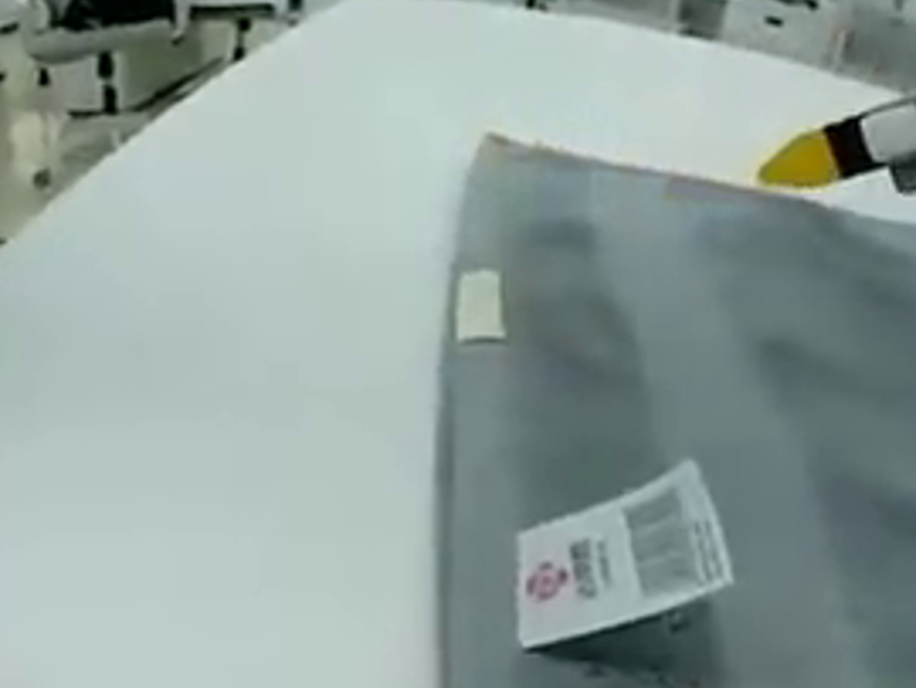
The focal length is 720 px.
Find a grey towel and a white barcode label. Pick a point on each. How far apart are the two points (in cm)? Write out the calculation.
Grey towel: at (863, 452), depth ≈ 21.9 cm
White barcode label: at (625, 554), depth ≈ 14.8 cm
Offset in the image plane ≈ 9.6 cm
Depth offset = 21.9 - 14.8 = 7.1 cm
Distance = sqrt(offset in the image plane^2 + depth offset^2) = sqrt(9.6^2 + 7.1^2) = 11.9 cm
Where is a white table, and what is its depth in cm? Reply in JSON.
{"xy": [117, 418], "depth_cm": 19.1}
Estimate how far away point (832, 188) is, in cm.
45.8
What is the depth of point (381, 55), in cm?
59.4
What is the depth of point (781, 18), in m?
2.399
